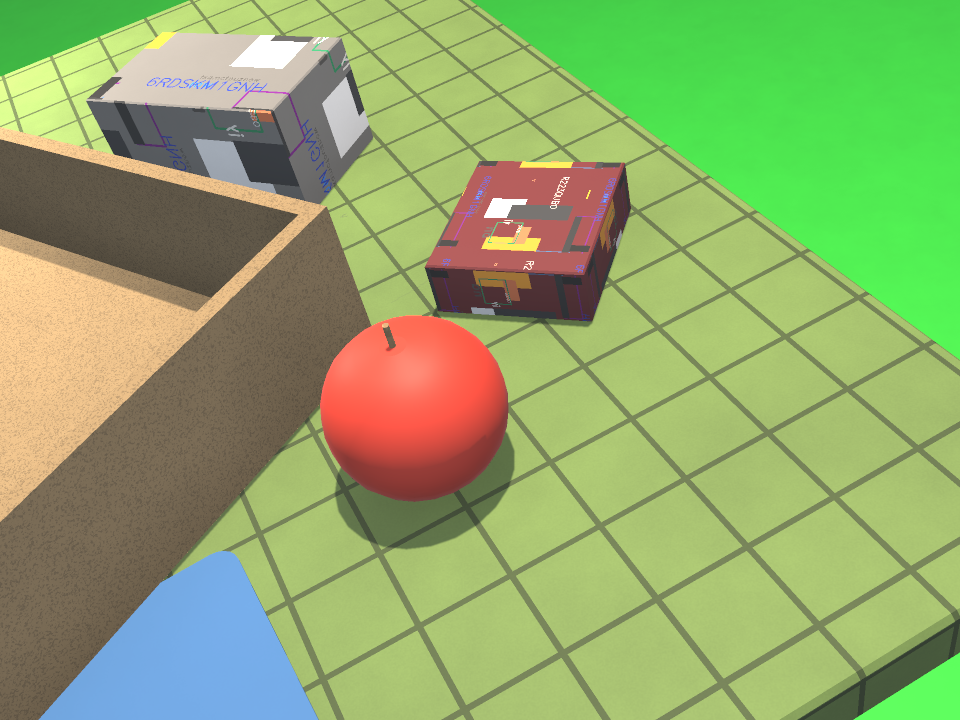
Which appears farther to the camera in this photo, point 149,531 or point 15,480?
point 15,480

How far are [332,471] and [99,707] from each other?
0.397 feet

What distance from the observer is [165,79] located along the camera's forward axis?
1.868ft

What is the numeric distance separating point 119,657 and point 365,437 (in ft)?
0.398

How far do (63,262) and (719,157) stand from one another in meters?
1.236

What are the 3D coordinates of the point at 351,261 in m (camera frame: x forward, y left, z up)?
(0.528, 0.064, 0.049)

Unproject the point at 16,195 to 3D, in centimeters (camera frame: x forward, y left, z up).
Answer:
(56.5, 24.6, 8.7)

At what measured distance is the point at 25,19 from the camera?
2.604 meters

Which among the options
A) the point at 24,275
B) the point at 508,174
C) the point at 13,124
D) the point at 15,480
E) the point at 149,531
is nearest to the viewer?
the point at 149,531

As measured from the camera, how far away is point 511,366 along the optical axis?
45.2 cm

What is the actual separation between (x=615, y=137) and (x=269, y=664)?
326 mm

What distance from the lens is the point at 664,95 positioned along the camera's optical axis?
178.0 cm

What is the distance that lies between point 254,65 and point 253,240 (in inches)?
5.68

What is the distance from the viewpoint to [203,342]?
39.0 cm

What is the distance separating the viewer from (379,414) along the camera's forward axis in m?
0.367

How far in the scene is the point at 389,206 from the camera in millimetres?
555

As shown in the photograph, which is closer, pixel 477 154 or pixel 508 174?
pixel 508 174

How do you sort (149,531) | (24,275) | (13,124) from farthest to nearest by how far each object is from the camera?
(13,124) > (24,275) > (149,531)

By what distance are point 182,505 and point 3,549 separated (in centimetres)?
7.4

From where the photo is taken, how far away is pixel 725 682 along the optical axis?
1.090ft

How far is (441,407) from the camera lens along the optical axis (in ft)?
1.204

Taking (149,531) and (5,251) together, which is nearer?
(149,531)

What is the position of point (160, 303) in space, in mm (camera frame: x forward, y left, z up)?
(527, 158, 28)
